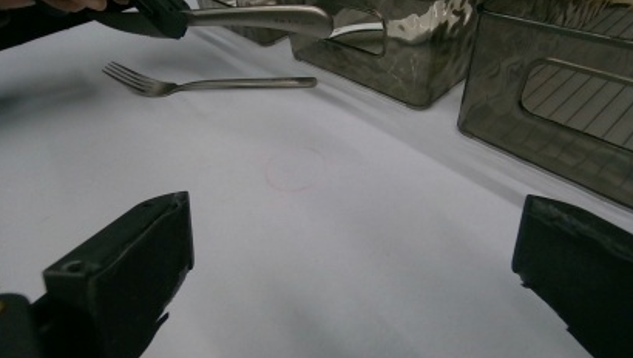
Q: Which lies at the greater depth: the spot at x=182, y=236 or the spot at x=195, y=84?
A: The spot at x=195, y=84.
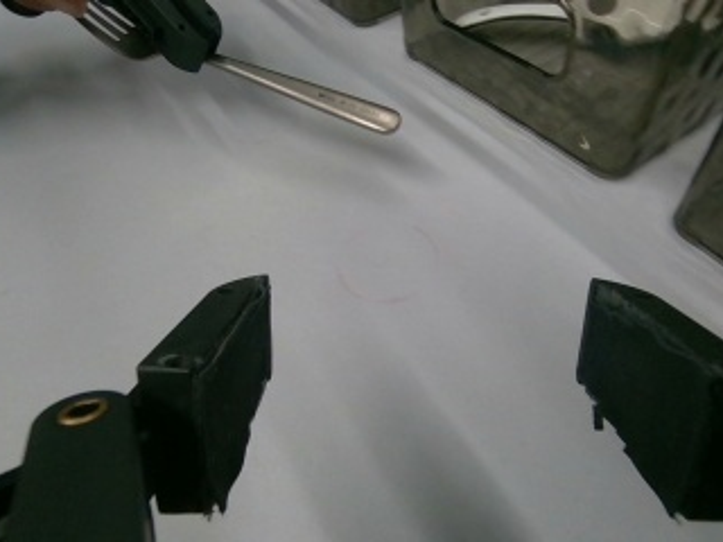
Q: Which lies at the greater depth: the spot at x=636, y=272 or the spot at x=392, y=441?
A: The spot at x=636, y=272.
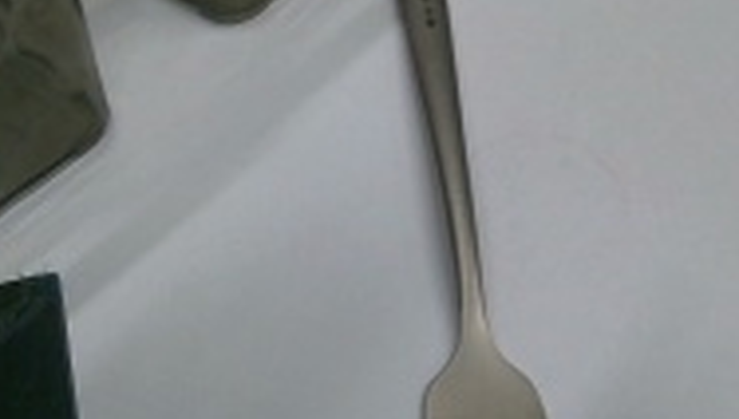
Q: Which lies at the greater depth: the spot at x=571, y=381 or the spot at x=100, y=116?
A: The spot at x=100, y=116.
